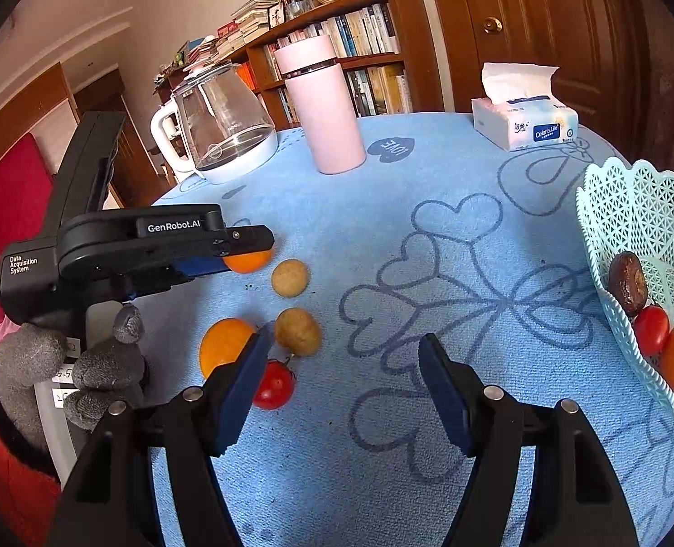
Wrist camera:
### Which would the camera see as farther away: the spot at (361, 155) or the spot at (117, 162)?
the spot at (117, 162)

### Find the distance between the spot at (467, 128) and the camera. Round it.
~0.32 metres

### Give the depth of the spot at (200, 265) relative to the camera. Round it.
~0.19 metres

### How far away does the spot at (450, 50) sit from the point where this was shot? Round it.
~0.74 metres

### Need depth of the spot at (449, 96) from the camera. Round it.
~0.89 metres

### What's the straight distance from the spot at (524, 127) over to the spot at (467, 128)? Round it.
~0.10 metres

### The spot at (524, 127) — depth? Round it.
~0.23 metres

